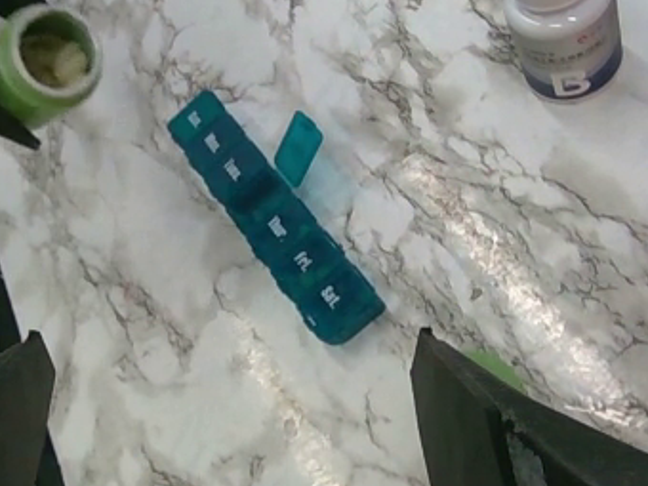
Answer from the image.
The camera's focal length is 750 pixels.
Euclidean distance the point at (568, 10) to the organizer near (275, 222)	0.187 metres
the organizer near (275, 222) distance from viewpoint	0.435 metres
depth to the point at (587, 391)	0.358 metres
